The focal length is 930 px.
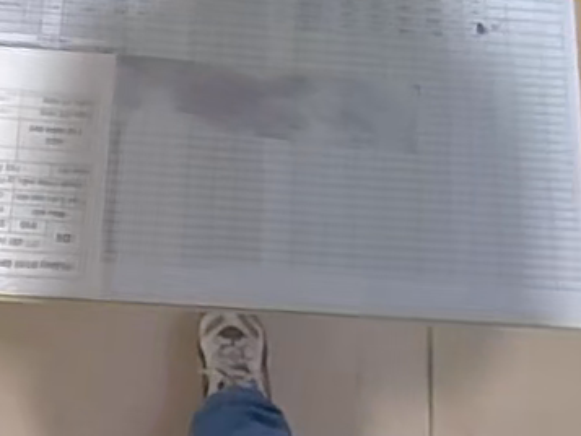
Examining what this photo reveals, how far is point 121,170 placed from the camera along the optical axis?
1.333 feet

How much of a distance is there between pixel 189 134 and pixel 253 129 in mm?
29

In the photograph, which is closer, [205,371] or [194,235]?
[194,235]

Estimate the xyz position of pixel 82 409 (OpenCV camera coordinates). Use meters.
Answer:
(-0.311, 0.284, 1.393)

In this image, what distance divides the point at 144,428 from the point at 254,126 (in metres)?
1.040

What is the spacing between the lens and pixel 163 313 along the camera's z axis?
138.4 centimetres

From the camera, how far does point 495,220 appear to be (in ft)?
1.415

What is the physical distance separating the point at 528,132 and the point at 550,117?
13 millimetres

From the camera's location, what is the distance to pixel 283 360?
1441mm

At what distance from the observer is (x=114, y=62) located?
41.0 cm

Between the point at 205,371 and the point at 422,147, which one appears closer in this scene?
the point at 422,147

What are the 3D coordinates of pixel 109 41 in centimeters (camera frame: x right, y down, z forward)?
(-8.2, -8.0, 41.4)

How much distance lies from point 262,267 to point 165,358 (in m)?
1.007

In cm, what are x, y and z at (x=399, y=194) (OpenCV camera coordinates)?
(4.7, -1.1, 42.6)

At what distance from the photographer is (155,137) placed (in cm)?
41.2

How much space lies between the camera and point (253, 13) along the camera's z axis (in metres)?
0.425

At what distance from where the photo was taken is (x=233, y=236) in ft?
1.352

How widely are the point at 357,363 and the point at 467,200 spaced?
1050 millimetres

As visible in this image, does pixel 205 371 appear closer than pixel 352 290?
No

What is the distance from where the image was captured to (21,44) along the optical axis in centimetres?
40.4

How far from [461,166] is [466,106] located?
29 millimetres
